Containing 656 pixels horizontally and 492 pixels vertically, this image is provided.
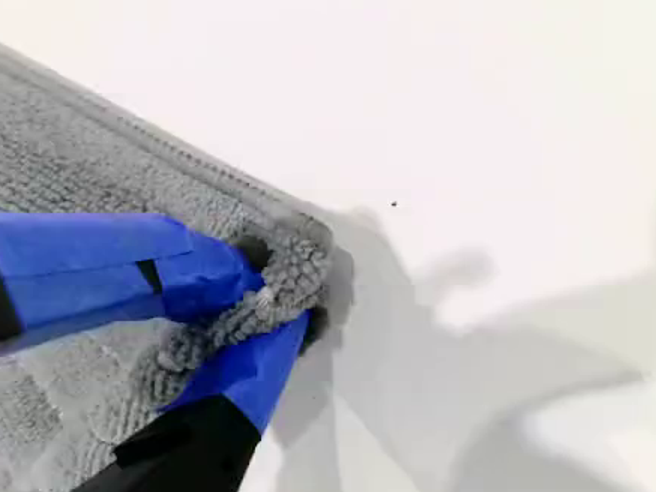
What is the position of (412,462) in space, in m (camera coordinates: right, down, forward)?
(0.019, 0.049, 0.155)

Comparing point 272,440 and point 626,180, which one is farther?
point 272,440

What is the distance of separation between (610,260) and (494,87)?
0.038 m

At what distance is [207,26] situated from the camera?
142 millimetres

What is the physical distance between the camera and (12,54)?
16.3 cm

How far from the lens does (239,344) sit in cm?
12.8

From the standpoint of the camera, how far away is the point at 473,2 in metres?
0.120

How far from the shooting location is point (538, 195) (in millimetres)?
126

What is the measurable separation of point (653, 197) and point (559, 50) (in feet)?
0.101

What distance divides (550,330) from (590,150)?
36 millimetres

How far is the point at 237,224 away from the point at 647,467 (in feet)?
0.316

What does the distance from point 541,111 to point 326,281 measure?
58mm

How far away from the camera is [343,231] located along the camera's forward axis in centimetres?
14.4

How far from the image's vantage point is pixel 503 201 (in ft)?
0.422

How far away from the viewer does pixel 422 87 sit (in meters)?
0.128

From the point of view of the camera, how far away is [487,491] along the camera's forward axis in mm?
150

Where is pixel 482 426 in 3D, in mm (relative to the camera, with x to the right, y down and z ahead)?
(33, 39, 145)

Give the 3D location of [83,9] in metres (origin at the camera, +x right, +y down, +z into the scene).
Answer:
(-0.054, -0.053, 0.152)
